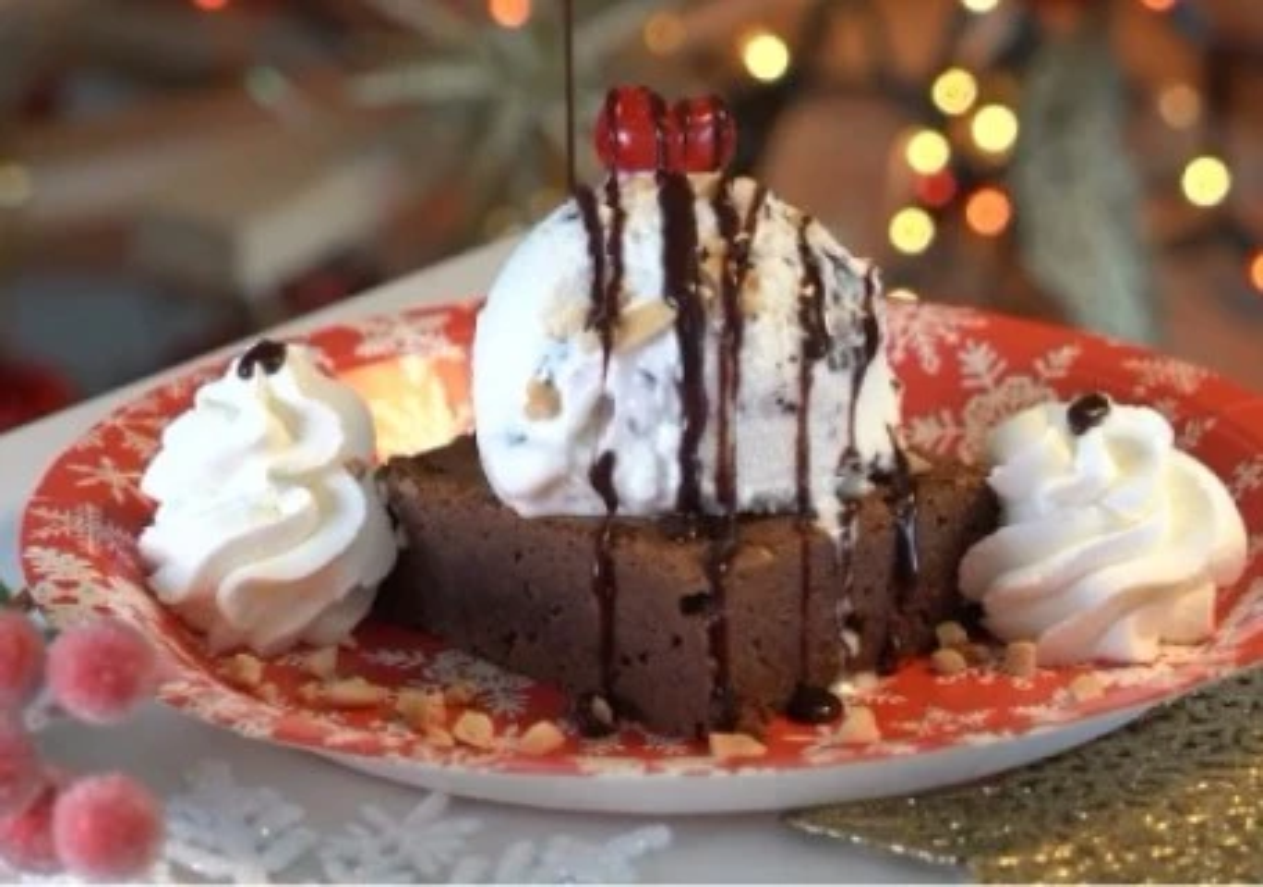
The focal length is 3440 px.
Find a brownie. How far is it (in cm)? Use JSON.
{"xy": [677, 594], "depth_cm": 53.2}
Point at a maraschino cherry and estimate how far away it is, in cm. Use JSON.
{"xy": [663, 131], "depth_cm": 55.6}
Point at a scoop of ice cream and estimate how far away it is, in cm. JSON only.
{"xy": [679, 356], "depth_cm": 54.1}
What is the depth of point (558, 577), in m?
0.55
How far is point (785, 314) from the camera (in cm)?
54.7
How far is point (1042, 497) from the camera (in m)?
0.57
